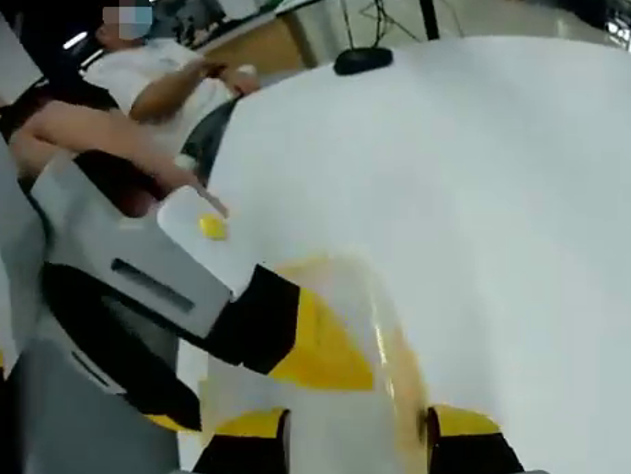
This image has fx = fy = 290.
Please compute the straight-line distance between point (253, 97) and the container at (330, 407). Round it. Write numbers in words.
fifty-three centimetres
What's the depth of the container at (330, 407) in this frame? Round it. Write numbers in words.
eighteen centimetres
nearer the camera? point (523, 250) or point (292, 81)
point (523, 250)
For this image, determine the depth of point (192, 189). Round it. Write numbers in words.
seven centimetres
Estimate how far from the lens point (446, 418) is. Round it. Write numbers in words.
eight centimetres
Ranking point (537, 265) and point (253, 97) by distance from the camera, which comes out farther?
point (253, 97)
